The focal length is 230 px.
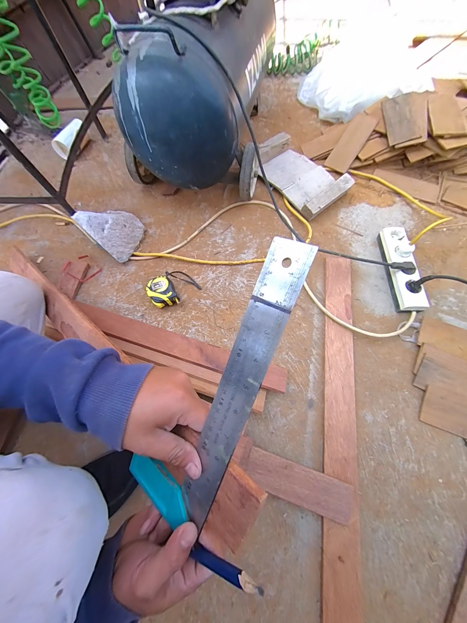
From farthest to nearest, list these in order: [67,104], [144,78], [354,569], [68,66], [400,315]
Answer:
[67,104] → [68,66] → [400,315] → [144,78] → [354,569]

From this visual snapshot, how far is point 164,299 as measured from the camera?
22.51 inches

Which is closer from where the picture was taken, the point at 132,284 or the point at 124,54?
the point at 124,54

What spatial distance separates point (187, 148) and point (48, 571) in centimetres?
64.9

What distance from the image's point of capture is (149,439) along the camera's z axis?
20.1 centimetres

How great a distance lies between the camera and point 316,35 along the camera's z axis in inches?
40.37

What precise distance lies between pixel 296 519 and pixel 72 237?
0.923 metres

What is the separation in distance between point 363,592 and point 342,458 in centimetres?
19.9

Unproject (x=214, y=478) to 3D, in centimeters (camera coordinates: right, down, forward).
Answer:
(-1.8, 15.3, 20.8)

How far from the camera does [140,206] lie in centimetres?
73.8

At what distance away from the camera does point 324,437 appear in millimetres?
476

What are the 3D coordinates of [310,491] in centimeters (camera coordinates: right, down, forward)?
(14.5, 34.1, 43.2)

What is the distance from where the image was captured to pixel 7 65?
71.3 centimetres

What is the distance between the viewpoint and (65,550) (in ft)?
0.526

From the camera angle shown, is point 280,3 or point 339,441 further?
point 280,3

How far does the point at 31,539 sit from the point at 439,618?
2.127 feet

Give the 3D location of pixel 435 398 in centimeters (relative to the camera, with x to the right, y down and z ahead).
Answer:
(44.5, 19.2, 50.0)

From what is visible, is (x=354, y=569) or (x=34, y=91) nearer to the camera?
(x=354, y=569)

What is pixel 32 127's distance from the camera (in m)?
0.867

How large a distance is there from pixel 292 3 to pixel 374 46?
2.619 feet

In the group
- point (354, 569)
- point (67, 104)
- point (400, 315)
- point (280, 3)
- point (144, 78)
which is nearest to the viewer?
point (354, 569)

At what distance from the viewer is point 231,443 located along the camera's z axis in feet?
0.648

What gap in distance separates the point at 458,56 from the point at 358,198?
100.9cm
